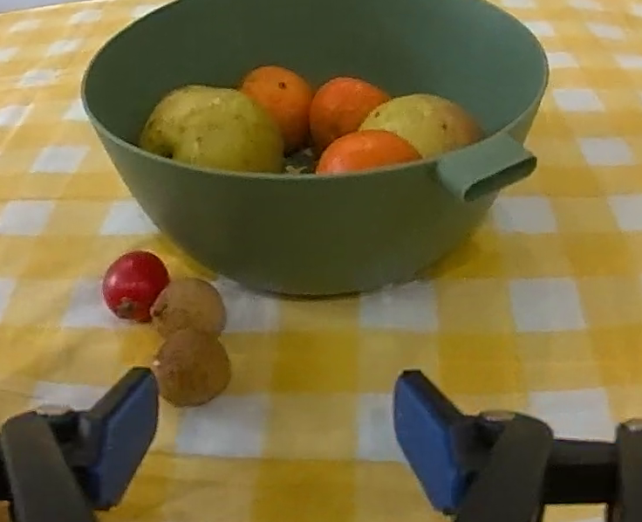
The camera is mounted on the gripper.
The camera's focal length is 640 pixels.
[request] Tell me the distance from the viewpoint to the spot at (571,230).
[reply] Approx. 0.289 metres.
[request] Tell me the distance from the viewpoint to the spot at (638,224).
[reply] Approx. 0.289 metres.
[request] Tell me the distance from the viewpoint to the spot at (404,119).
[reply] Approx. 0.258 metres.
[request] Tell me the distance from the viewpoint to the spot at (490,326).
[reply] Approx. 0.251 metres.
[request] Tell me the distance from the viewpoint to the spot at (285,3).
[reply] Approx. 0.334 metres.
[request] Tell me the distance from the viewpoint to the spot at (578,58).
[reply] Approx. 0.418 metres.
